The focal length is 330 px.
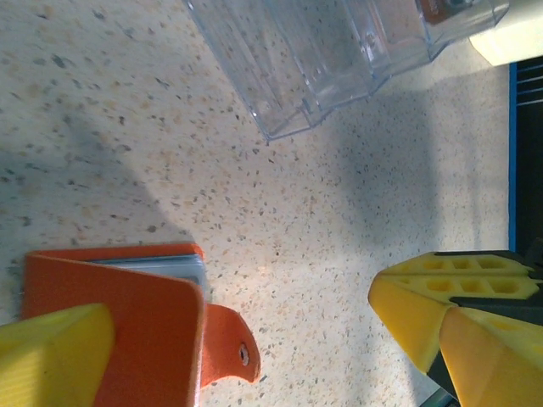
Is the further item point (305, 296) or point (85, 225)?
point (305, 296)

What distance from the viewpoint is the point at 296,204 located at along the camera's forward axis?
0.676 feet

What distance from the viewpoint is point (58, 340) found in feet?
0.234

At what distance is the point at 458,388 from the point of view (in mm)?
85

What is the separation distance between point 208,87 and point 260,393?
171 mm

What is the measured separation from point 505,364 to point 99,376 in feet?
0.320

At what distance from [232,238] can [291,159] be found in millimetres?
62

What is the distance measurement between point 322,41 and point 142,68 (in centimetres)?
12.5

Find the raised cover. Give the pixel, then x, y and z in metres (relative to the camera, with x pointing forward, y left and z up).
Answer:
(127, 326), at (0.089, 0.039, -0.034)

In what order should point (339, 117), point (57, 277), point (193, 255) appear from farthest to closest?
point (339, 117), point (193, 255), point (57, 277)

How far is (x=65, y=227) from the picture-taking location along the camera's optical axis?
126 millimetres

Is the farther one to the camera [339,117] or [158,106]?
[339,117]

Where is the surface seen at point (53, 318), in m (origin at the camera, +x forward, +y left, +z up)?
(0.080, 0.053, -0.028)

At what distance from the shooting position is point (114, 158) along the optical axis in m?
0.137

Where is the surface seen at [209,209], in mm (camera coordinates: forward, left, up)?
(167, 31, -3)

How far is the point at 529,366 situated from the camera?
6.3cm

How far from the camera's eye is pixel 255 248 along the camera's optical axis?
0.186 meters

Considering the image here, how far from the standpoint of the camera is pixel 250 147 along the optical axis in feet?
0.599

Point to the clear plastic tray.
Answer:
[314,59]
